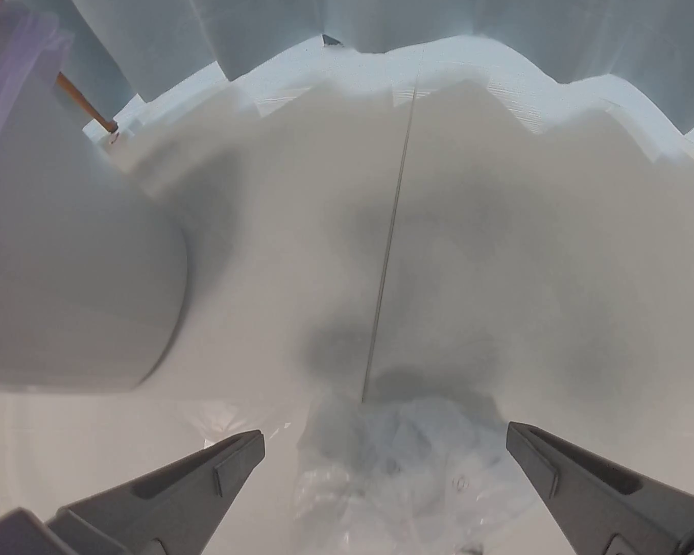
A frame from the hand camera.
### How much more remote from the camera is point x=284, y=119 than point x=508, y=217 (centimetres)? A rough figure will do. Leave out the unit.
10

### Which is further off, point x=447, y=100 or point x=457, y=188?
point x=447, y=100

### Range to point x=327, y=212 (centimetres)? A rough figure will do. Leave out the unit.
21

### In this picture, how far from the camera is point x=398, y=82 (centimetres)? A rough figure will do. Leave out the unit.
26

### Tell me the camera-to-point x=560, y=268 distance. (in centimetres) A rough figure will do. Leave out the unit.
15

